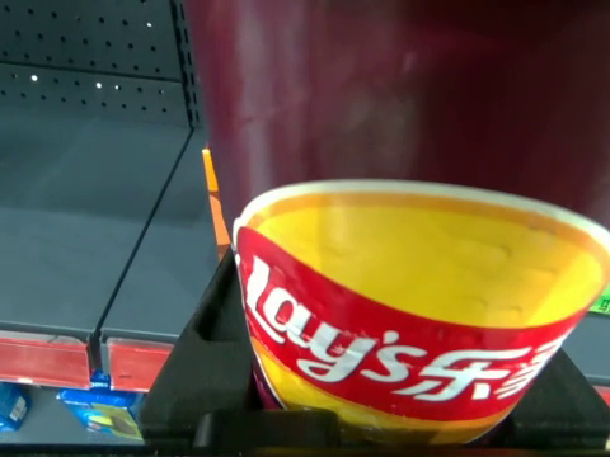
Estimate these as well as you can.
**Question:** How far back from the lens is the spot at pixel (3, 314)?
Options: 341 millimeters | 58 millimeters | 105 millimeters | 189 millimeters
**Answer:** 341 millimeters

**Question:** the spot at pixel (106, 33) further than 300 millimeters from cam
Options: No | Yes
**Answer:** Yes

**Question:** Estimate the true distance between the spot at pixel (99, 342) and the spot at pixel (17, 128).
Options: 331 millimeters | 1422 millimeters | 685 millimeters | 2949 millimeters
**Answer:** 331 millimeters

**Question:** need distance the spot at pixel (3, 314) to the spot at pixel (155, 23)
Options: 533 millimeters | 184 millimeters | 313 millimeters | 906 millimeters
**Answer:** 313 millimeters

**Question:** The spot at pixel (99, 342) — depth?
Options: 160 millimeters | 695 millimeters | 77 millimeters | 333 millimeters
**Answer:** 333 millimeters

